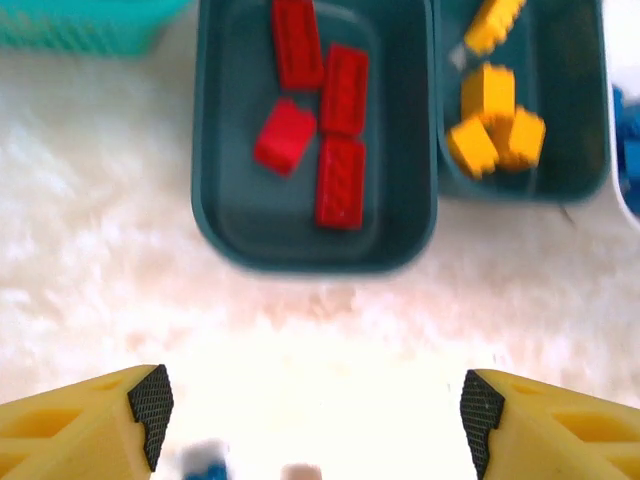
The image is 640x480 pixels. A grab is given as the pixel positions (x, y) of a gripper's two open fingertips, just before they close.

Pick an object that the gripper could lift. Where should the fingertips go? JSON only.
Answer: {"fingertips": [[300, 183], [366, 192]]}

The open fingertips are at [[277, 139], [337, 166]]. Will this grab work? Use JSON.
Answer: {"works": false, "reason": "finger_hits_object"}

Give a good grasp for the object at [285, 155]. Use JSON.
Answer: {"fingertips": [[250, 125], [312, 160]]}

